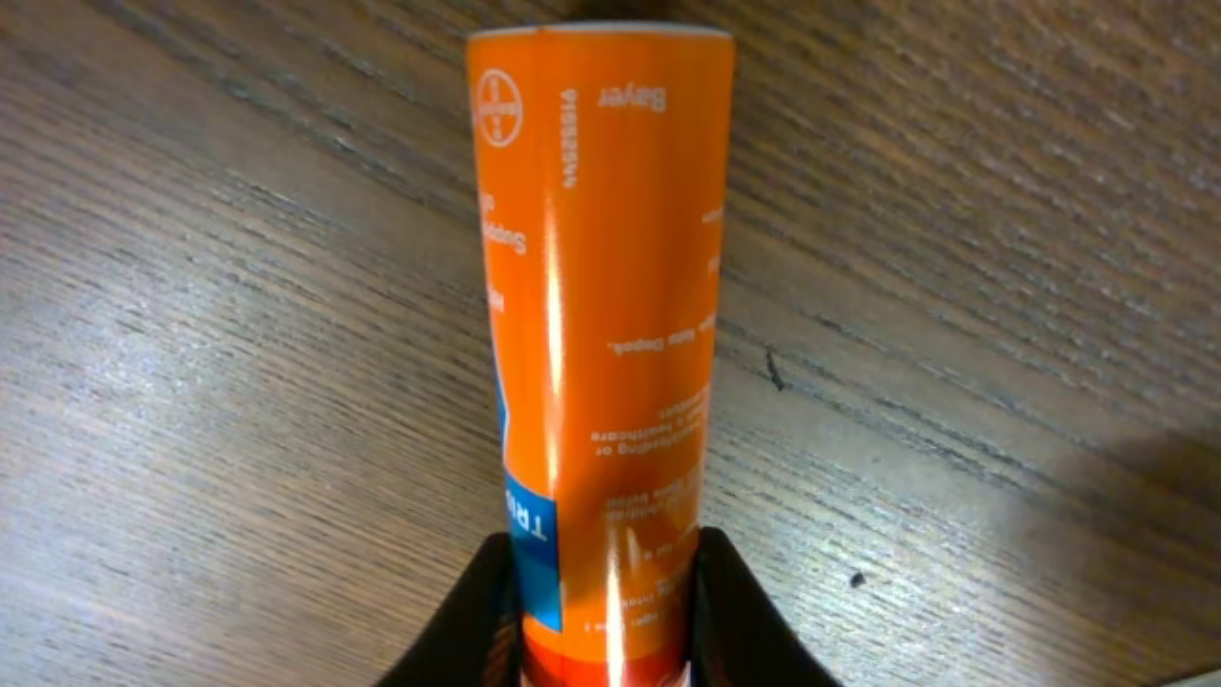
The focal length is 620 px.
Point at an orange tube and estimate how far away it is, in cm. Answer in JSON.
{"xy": [601, 344], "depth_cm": 6.2}
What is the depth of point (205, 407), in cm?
10.4
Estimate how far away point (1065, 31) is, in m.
0.075
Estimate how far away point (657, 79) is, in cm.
5.5
